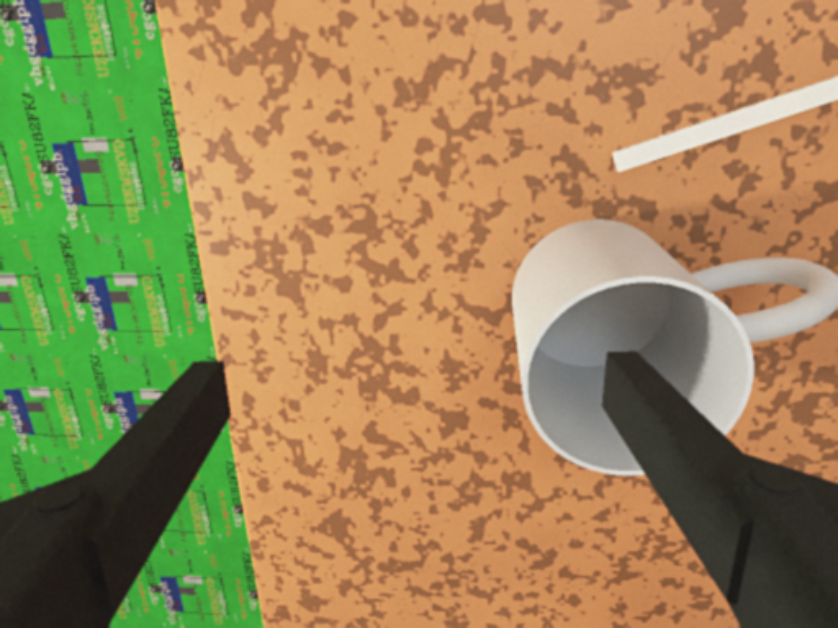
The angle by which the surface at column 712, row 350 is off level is 90°.
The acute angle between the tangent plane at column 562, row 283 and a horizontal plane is 90°.
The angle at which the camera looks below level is 68°.
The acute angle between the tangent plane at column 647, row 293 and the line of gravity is 90°.
